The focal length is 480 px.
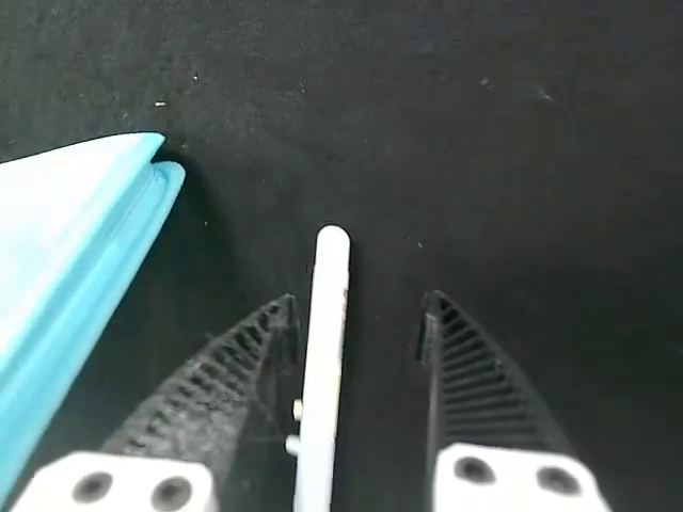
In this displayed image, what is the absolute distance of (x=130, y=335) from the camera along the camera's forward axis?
207 mm

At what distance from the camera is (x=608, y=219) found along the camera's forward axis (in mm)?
165

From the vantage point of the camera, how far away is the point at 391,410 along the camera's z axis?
174 millimetres

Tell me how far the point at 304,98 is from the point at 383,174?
0.159 ft

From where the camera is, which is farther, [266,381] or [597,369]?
[597,369]

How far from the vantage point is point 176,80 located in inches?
8.73

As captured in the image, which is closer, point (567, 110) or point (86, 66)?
point (567, 110)

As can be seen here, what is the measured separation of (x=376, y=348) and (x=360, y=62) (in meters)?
0.115

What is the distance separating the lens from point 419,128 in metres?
0.188

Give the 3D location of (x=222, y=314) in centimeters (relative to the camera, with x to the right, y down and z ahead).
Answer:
(-4.6, 2.6, 19.7)

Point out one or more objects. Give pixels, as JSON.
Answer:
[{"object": "white pen", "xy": [330, 320]}]

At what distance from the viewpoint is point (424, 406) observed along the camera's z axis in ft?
0.561

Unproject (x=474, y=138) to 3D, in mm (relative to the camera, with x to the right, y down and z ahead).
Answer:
(52, -42, 182)

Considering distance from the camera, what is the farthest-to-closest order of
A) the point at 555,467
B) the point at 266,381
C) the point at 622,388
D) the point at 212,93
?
the point at 212,93 > the point at 622,388 > the point at 266,381 > the point at 555,467

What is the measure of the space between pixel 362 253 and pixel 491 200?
5.1cm

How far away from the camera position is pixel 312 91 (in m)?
0.203

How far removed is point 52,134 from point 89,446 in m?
0.146

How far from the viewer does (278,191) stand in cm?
20.0
